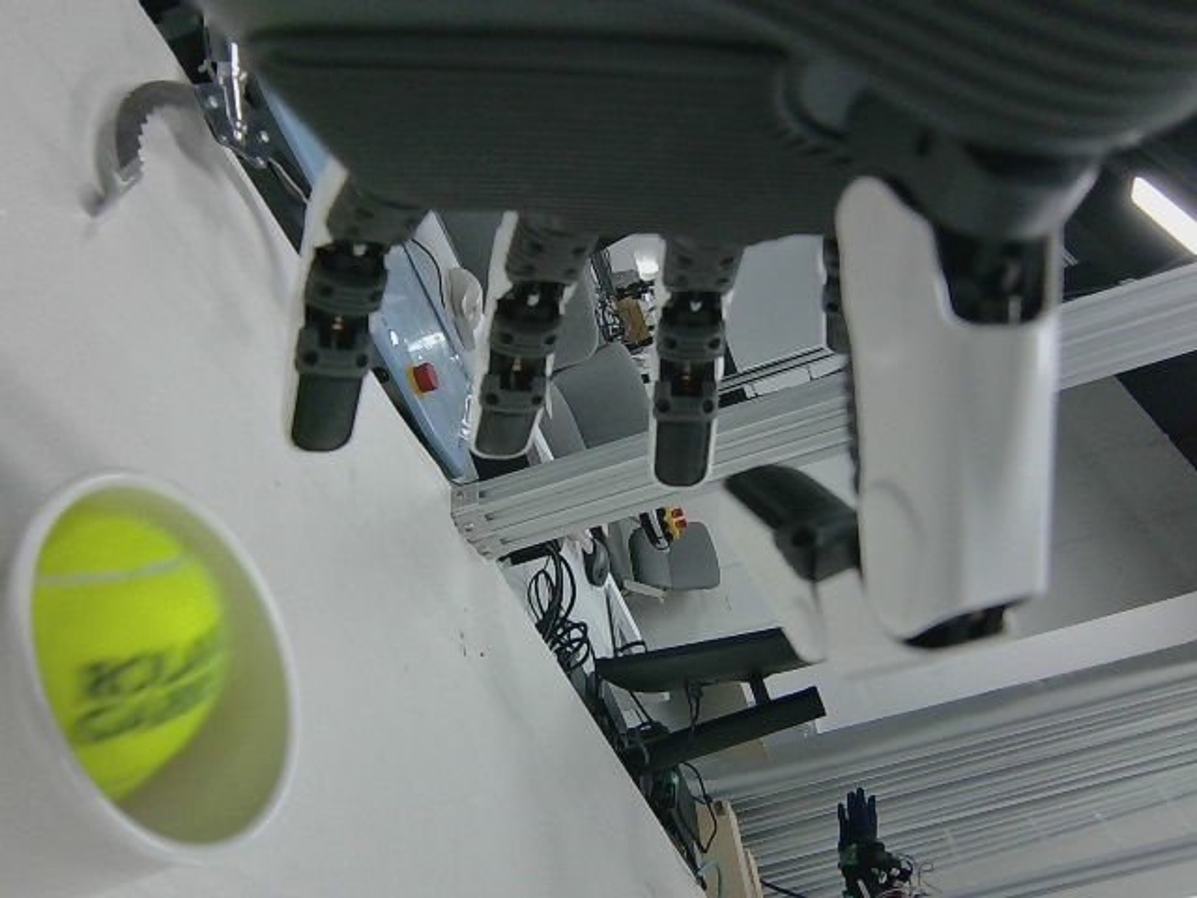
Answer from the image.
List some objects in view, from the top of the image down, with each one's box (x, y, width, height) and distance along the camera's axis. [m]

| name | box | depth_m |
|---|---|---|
| red emergency stop button | [408, 363, 32, 34] | 0.854 |
| white cup | [0, 473, 296, 425] | 0.201 |
| yellow tennis ball | [32, 505, 196, 296] | 0.221 |

